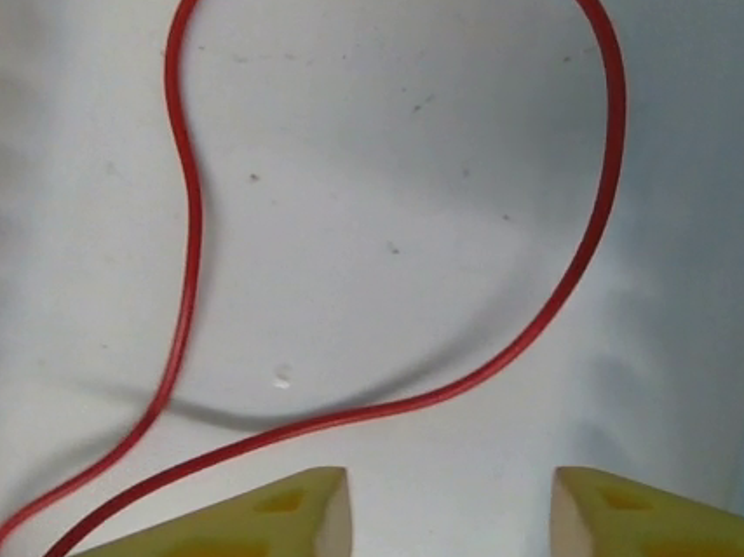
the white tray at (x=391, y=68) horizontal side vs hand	left
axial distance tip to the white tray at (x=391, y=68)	8.7 centimeters
